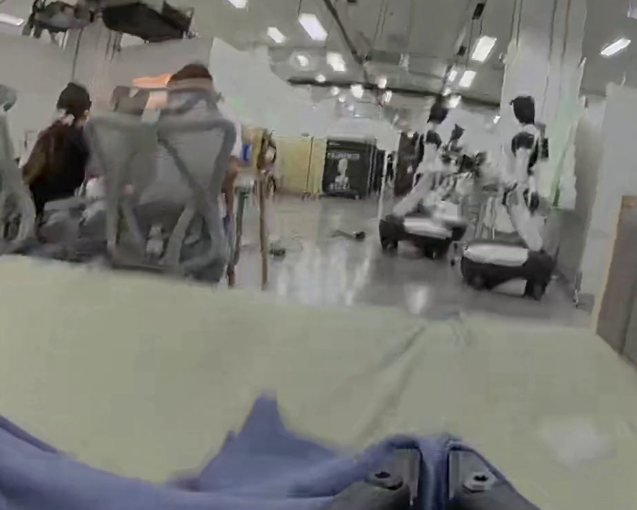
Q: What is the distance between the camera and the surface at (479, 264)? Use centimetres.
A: approx. 263.0 cm
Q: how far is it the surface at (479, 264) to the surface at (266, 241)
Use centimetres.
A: approx. 149.1 cm
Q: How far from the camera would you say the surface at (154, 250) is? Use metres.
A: approx. 1.411 m
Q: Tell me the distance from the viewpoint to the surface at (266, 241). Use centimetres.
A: approx. 253.7 cm
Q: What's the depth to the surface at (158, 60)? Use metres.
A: approx. 6.347 m
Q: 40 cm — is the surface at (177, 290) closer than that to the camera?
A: no
